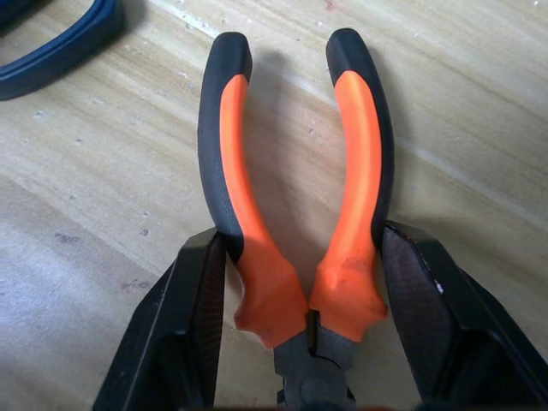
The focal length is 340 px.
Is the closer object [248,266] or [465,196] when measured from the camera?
[248,266]

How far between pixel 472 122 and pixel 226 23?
100 millimetres

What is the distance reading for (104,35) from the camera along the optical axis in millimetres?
119

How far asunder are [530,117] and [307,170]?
8.6cm

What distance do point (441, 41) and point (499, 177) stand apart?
57 millimetres

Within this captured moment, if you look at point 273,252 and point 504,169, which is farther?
point 504,169

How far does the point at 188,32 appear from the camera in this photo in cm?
12.7

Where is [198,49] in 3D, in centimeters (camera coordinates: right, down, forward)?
(-2.7, -5.9, 12.7)

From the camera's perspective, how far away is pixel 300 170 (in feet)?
0.384

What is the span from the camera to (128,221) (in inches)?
4.42

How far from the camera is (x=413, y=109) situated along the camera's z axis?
12.4 cm

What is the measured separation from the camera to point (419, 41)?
13.0cm

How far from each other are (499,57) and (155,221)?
0.143 meters

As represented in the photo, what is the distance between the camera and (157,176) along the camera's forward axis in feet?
0.380

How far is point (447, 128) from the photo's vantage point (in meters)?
0.124

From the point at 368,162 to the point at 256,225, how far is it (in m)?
0.035

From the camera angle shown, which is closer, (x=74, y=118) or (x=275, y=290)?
(x=275, y=290)

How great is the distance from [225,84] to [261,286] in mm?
57

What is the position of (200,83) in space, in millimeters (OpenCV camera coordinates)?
(-25, -45, 124)

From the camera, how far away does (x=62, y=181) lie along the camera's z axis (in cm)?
11.4

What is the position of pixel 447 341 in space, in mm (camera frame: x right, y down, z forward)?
(34, 26, 64)
